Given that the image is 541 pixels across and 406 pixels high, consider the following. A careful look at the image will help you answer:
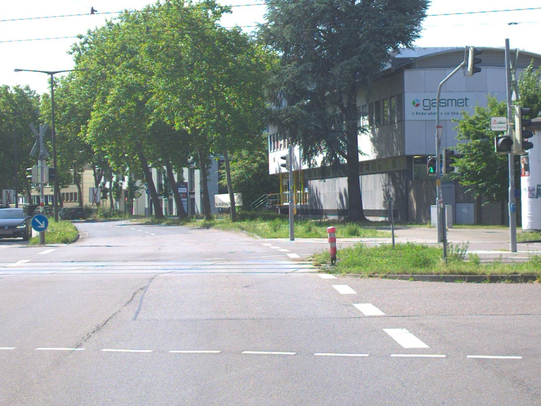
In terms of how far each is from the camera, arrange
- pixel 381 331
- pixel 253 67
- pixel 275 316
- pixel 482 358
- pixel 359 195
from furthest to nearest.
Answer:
1. pixel 359 195
2. pixel 253 67
3. pixel 275 316
4. pixel 381 331
5. pixel 482 358

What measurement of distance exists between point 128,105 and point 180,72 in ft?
30.5

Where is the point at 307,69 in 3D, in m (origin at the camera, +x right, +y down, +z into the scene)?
(2.01, -7.13, 65.03)

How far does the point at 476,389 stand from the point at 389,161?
213 feet

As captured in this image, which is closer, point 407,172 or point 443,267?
point 443,267

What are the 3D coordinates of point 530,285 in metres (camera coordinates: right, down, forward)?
(4.08, 1.27, 18.88)

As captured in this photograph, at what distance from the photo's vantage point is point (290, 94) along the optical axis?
67464mm

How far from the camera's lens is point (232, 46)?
200 ft

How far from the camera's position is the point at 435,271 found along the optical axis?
787 inches

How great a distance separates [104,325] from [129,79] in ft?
197

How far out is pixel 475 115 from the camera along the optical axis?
66.5 m

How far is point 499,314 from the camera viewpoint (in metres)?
14.9

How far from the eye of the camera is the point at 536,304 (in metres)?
16.0

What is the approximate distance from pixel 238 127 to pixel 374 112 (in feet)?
26.9

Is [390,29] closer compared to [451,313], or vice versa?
[451,313]

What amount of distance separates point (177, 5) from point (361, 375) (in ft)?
180

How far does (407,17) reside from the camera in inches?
2543

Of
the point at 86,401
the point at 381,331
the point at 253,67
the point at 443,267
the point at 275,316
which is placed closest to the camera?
the point at 86,401

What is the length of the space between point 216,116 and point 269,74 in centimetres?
446

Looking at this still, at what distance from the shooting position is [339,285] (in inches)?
764

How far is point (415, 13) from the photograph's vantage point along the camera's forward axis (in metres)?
67.1

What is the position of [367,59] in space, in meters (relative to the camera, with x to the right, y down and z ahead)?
(5.18, -7.59, 64.12)

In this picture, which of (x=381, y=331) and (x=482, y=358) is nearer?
(x=482, y=358)
